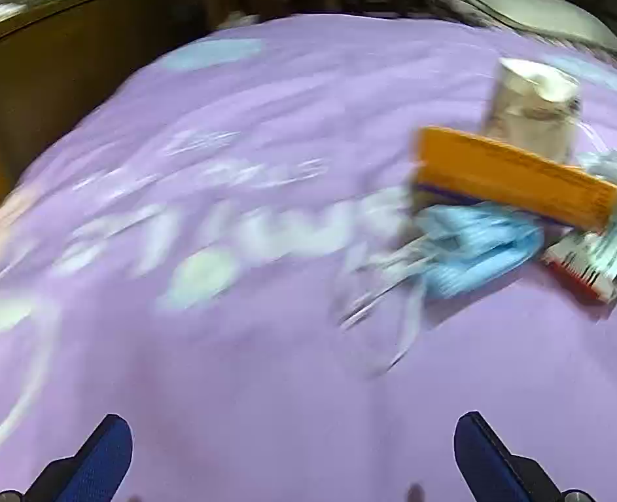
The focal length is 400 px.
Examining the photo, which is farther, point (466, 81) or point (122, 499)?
point (466, 81)

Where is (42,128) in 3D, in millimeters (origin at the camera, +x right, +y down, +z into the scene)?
(-314, -158, 393)

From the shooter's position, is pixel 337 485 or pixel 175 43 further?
pixel 175 43

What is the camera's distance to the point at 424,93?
35.9 centimetres

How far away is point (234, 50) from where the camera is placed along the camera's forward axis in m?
0.519

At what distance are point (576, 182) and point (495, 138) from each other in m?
0.069

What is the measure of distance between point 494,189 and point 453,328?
2.70 inches

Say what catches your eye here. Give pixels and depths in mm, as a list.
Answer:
- blue face mask (469,251): 174 mm
- paper cup (531,104): 200 mm
- purple bedsheet (260,383): 157 mm
- orange box (515,177): 168 mm
- red-and-white carton (597,255): 172 mm

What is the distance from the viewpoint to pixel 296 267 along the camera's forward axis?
20.2 cm

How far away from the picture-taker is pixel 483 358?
0.523ft

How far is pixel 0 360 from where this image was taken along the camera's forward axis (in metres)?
0.165

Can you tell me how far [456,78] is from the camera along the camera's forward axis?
40.1 cm

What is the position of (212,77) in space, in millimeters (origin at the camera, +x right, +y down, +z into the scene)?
(-108, -204, 432)

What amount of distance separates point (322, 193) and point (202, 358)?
125mm

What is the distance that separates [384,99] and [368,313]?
0.241 meters

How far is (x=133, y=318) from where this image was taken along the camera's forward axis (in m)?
0.184

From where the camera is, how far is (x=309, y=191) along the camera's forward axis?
0.247 meters

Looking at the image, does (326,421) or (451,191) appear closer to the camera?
(326,421)
